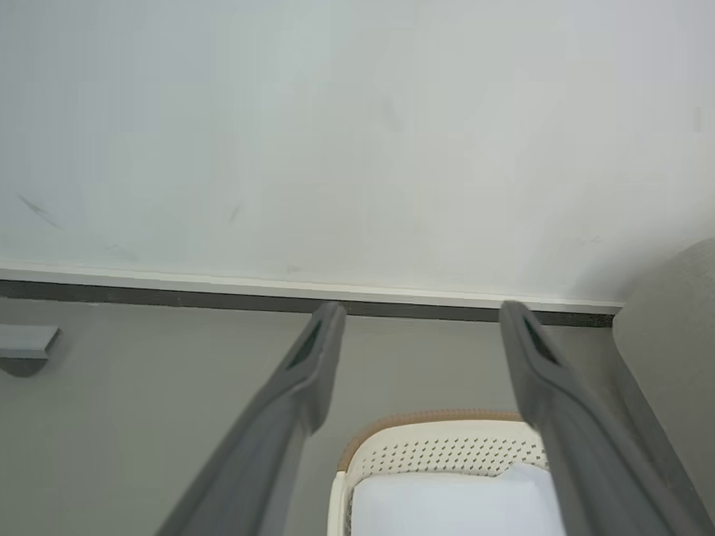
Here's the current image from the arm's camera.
1. The spot at (317, 152) is how far from the camera in meters?
Around 0.533 m
2. Work out how far the basket near (428, 419) is from the spot at (351, 268). (in meters)
Around 0.309 m
3. How far off is the spot at (313, 79) from whoever took this picture in meters?
Around 0.473 m
4. does the basket near (428, 419) sit further than 0.3 m away from the lens
Return a boolean.
True
5. how much deeper in the frame is the spot at (351, 268) than the spot at (44, 505)
(in meters)
Around 0.194 m
6. How far into the scene is the spot at (112, 384), counting from the camera in meters?
Around 0.595 m
7. If you measured straight from the spot at (44, 505) to the spot at (112, 384) with a ruler, what would you get in meters?
Around 0.164 m
